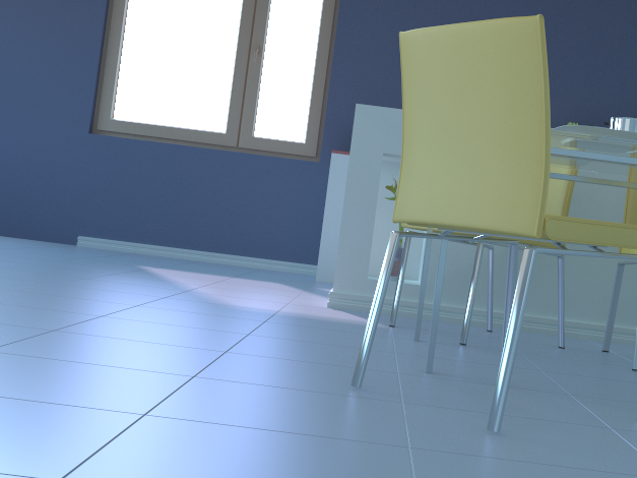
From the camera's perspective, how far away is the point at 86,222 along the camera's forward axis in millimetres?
5815

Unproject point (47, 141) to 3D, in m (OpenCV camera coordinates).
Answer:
(-1.71, -0.62, 5.83)

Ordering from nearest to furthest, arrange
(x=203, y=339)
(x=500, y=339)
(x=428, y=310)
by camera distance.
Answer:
(x=203, y=339) < (x=500, y=339) < (x=428, y=310)

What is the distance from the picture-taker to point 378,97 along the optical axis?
5.69 m

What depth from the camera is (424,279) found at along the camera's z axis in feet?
8.86

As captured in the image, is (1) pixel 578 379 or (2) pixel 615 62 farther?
(2) pixel 615 62

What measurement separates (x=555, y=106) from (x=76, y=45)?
3063mm

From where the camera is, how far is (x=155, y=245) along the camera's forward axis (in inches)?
228

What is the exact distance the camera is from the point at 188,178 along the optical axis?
5.77 metres

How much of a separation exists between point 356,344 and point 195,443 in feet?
4.20

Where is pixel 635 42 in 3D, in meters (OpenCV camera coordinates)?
(2.02, -1.25, 5.58)

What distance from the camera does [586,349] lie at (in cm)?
306

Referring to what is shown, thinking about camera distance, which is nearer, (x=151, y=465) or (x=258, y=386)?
(x=151, y=465)

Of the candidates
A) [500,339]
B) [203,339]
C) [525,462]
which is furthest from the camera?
[500,339]

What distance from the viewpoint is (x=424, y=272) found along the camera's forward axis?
2.70 meters

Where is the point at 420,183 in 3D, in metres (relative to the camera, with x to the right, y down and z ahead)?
(0.19, -0.11, 1.71)

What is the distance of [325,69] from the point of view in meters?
5.75

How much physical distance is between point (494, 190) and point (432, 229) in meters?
1.14

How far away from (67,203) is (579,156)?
436cm

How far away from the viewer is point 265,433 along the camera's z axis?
4.28 feet

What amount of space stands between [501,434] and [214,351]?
774 mm

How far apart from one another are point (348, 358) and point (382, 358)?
109 millimetres

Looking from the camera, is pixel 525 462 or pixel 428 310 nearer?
pixel 525 462
